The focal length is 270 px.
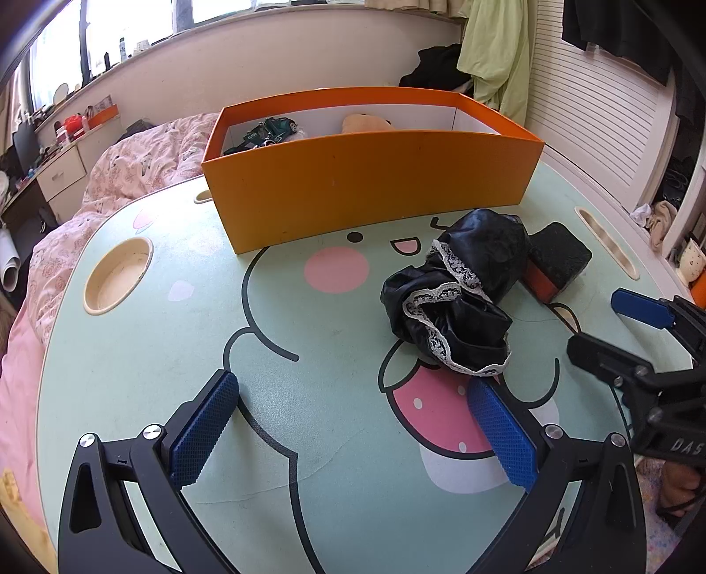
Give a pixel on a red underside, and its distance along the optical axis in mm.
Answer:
[540,285], 132 mm

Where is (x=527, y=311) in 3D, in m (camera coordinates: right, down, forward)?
(0.106, 0.009, 0.139)

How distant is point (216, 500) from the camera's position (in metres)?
0.082

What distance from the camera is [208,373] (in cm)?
11.8

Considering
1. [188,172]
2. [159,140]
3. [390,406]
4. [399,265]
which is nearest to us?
[390,406]

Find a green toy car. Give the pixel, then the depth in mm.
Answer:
(269, 130), 179 mm

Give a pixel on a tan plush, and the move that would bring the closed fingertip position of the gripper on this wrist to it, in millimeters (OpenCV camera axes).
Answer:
(366,122), offset (14, -188, 74)

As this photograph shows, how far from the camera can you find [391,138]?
12.6cm

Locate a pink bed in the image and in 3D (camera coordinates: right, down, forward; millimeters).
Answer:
(145, 154), at (-624, -432, 563)

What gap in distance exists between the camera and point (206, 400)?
85mm

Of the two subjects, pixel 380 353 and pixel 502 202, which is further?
pixel 502 202

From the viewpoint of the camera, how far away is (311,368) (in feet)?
0.399

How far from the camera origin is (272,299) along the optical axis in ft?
0.473

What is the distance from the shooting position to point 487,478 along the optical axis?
88 mm

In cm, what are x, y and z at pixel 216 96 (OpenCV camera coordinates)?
(-64.9, -96.5, 92.1)

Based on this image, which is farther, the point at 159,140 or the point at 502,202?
the point at 159,140

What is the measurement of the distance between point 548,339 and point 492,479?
8.7 cm

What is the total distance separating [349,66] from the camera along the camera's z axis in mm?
961

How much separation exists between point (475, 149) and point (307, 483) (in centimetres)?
20.2

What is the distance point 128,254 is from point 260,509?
21.7 cm

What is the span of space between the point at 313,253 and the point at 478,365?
113mm
